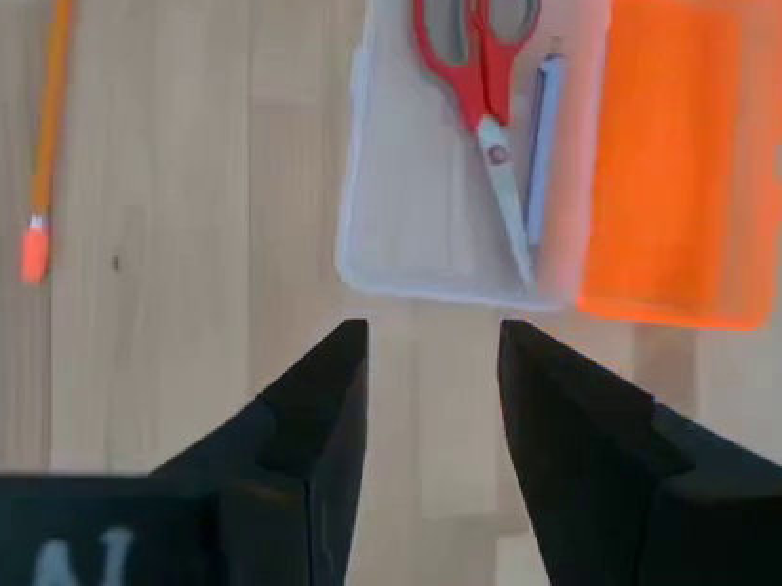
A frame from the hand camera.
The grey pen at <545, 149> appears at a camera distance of 35 centimeters.
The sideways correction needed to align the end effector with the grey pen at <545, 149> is 9 centimeters right.
